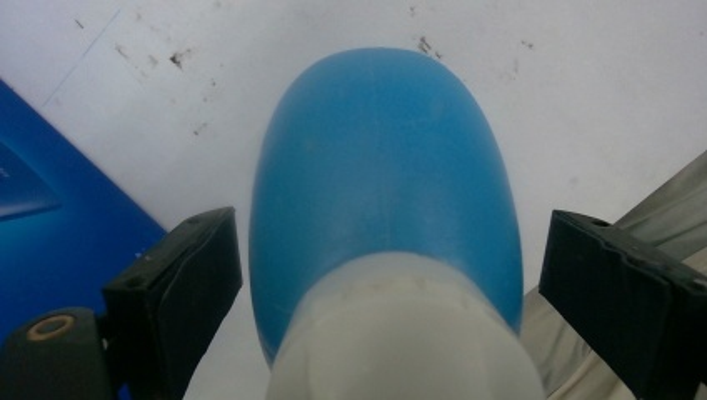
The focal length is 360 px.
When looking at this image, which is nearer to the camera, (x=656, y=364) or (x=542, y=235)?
(x=656, y=364)

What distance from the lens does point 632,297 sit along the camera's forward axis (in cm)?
7.1

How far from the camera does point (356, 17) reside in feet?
0.677

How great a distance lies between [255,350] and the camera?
25.1cm

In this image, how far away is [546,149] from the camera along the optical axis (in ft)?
0.724

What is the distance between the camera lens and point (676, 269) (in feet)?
0.221

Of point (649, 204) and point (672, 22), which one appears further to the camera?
point (649, 204)

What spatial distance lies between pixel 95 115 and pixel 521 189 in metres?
0.266

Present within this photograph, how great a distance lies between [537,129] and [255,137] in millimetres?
171

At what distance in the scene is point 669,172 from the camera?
0.732ft

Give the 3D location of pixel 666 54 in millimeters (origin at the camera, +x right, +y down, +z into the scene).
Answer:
(181, -85, 208)

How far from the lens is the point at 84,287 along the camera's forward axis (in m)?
0.162

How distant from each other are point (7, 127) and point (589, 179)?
1.093ft

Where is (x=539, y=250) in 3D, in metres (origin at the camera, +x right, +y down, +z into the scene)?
(0.121, 0.033, 0.235)

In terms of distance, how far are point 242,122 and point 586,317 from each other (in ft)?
0.644

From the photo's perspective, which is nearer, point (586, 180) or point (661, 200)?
point (586, 180)

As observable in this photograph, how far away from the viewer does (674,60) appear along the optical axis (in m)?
0.209

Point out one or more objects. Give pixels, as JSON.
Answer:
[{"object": "blue bottle", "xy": [384, 175]}]
